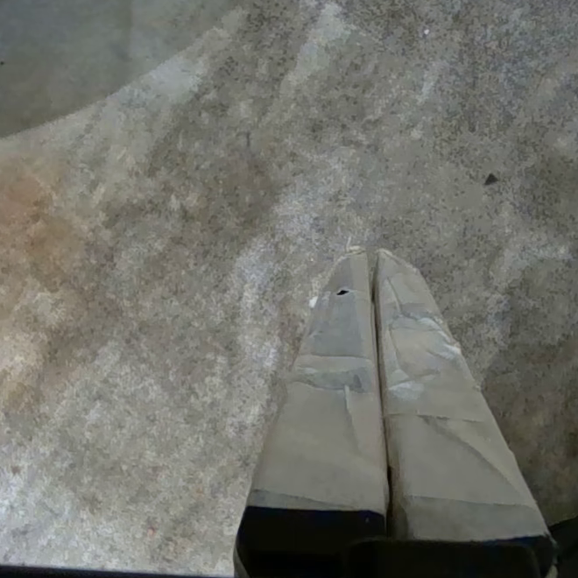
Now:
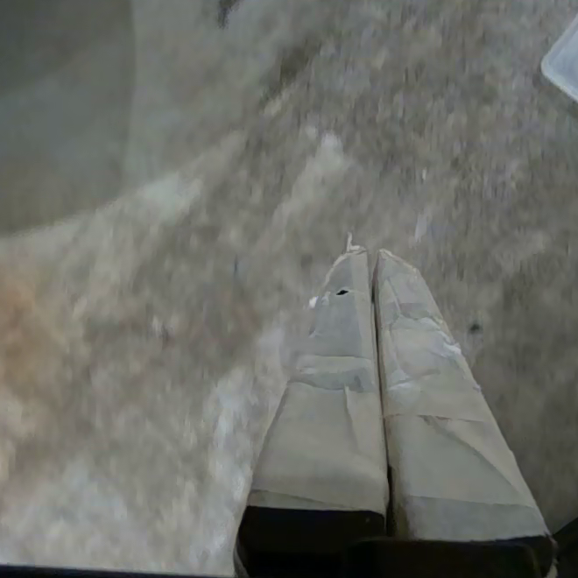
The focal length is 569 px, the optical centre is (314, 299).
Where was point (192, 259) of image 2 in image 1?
[204, 136]
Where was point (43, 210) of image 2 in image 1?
[55, 103]
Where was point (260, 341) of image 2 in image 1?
[278, 209]
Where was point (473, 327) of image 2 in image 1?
[489, 179]
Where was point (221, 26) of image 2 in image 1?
out of view
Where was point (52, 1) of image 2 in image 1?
out of view
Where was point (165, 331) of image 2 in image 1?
[183, 208]
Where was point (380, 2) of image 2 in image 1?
out of view
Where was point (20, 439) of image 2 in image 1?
[51, 327]
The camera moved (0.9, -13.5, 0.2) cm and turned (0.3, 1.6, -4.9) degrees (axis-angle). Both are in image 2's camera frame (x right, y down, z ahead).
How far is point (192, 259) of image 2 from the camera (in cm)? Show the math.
Same point in image 1: (204, 136)
Lens distortion: small
With the camera's turn undone = (204, 136) rotated by (-0.3, -1.6, 4.9) degrees = (202, 129)
Shift in y = 129 - 259 = -130 px
Pixels from centre = 129 - 299 = -170 px
Depth = (focal length * move down - pixels from centre * move ahead) / shift = (569 * (-13.5) - (-170) * 0.2) / (-130) = (-7681.5 - (-34)) / (-130) = -7647.5 / (-130) = 58.8 cm
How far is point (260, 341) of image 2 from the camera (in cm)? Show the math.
Same point in image 1: (278, 209)
Lens distortion: small
With the camera's turn undone = (278, 209) rotated by (-0.3, -1.6, 4.9) degrees = (270, 208)
Shift in y = 208 - 341 = -133 px
Pixels from centre = 208 - 299 = -91 px
Depth = (focal length * move down - pixels from centre * move ahead) / shift = (569 * (-13.5) - (-91) * 0.2) / (-133) = (-7681.5 - (-18.2)) / (-133) = -7663.3 / (-133) = 57.6 cm
